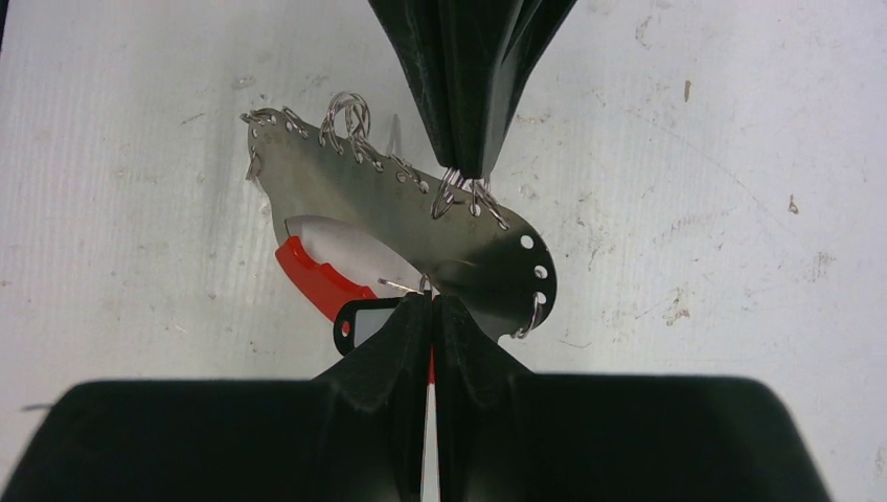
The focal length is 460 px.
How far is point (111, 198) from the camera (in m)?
0.21
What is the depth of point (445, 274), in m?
0.15
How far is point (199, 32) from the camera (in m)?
0.22
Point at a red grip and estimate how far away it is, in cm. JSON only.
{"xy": [324, 287], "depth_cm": 20.9}
